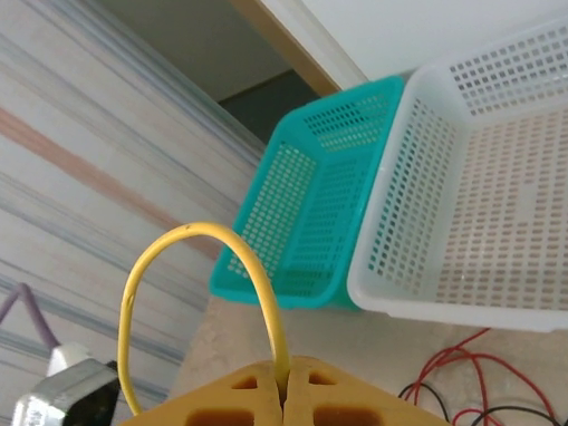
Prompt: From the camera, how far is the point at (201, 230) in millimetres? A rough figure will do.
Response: 99

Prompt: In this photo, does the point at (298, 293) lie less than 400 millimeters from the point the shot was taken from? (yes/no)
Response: no

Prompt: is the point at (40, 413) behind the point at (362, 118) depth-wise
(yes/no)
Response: no

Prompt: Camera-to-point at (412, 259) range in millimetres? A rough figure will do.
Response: 514

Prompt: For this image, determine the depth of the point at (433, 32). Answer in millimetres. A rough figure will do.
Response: 665

